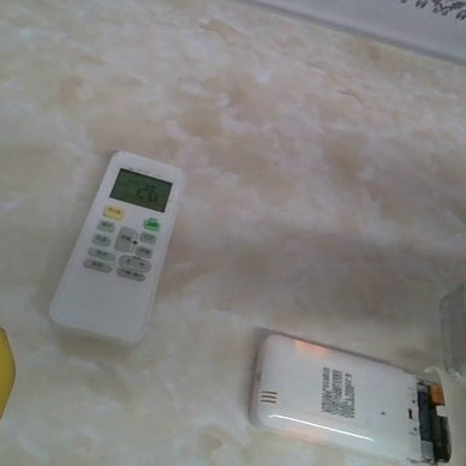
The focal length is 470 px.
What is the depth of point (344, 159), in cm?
42.9
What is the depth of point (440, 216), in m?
0.422
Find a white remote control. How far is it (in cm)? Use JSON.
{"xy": [105, 294], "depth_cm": 27.3}
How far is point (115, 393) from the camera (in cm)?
25.8
